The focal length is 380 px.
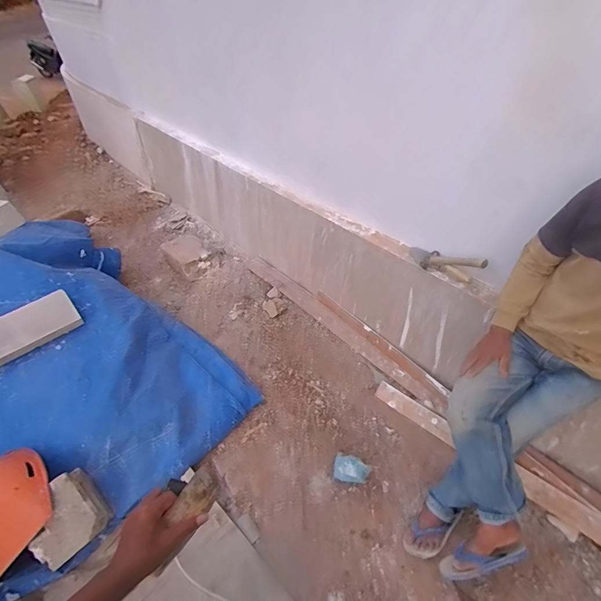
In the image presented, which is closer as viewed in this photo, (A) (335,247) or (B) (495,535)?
(B) (495,535)

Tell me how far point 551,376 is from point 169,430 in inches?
60.33

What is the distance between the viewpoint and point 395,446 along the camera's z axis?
164.2 centimetres

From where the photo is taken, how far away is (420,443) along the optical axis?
5.401 feet

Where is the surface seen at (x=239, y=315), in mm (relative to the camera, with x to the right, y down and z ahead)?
(-419, 105, 2592)

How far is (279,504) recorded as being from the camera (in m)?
1.50

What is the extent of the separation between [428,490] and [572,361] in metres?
0.75

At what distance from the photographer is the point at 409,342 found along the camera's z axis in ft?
6.29

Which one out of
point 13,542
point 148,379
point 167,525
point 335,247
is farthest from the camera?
point 335,247

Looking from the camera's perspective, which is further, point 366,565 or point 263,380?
point 263,380

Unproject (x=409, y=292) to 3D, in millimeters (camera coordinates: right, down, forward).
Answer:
(515, -40, 1795)

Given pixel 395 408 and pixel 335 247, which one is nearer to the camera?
pixel 395 408

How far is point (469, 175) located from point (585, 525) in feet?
4.42

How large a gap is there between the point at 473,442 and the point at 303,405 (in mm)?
928

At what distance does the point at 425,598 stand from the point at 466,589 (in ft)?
0.45

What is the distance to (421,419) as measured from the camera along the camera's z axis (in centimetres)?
173.1

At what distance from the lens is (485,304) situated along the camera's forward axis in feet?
4.76

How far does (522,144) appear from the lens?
1328 millimetres

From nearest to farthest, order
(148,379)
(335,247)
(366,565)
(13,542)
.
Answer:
(366,565), (13,542), (148,379), (335,247)

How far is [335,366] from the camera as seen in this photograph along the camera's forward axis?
6.928ft

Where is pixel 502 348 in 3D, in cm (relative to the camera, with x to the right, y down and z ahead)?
(59.8, 14.2, 112.1)

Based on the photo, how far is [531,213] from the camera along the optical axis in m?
1.35

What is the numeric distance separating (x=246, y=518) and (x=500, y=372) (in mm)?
1086
